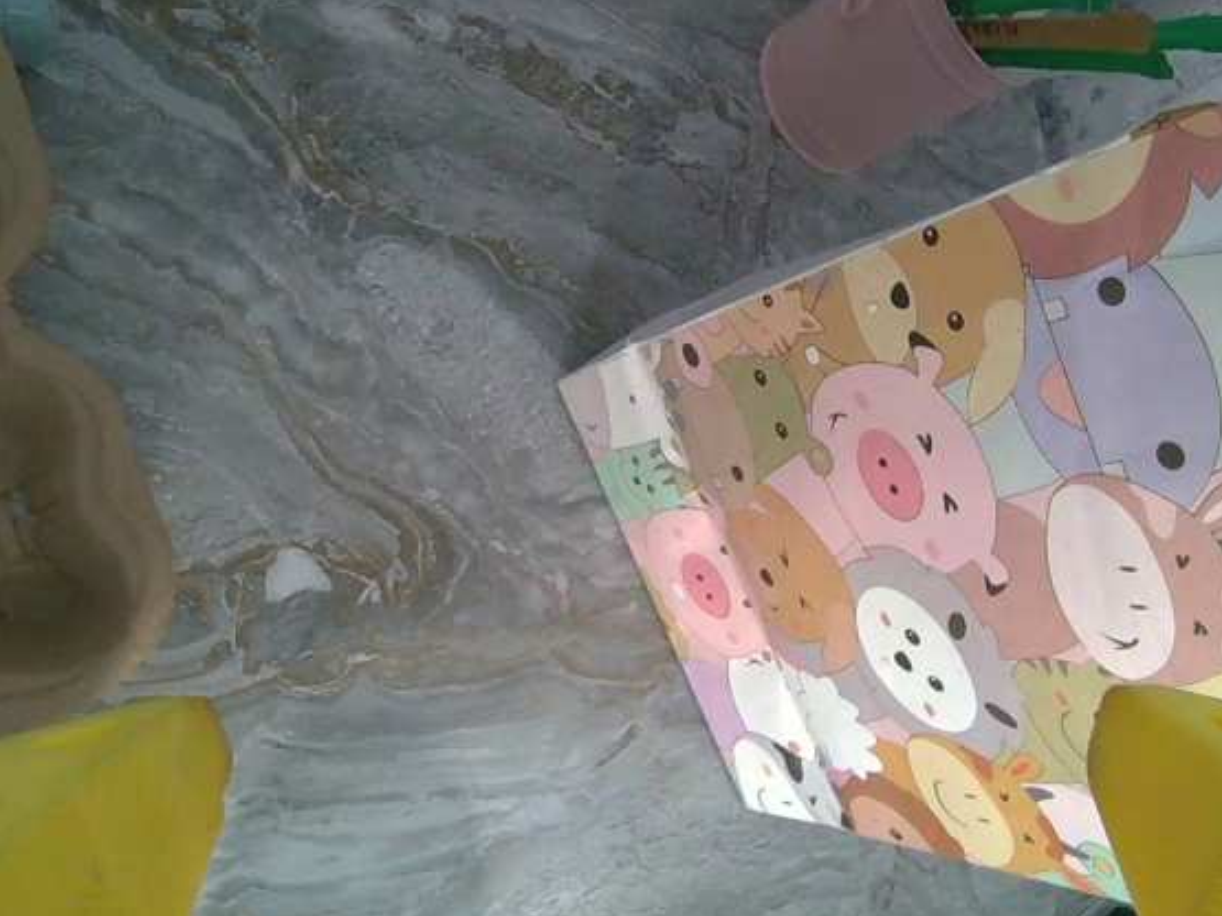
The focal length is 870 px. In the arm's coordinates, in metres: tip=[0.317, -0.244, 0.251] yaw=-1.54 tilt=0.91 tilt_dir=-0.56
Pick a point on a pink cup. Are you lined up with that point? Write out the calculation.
Pink cup: at (873, 67)
Spot straight below the gripper: (232, 681)
Gap right in the image ≈ 0.246 m
Gap up in the image ≈ 0.290 m
Image right, in the arm's axes = (cos(yaw), sin(yaw)) = (cos(-1.54), sin(-1.54)) = (0.031, -1.000)
Image up, in the arm's axes = (-sin(yaw), cos(yaw)) = (1.000, 0.031)
Move = gap right · image right + gap up · image up = 0.246 · (0.031, -1.000) + 0.290 · (1.000, 0.031) = (0.298, -0.237) m
New position = tip + move = (0.317, -0.244) + (0.298, -0.237) = (0.615, -0.481) m
Distance to move = √(0.298² + (-0.237)²) = 0.381 m
Lined up (within 0.02 m)? 0.381 ≥ 0.02, so no
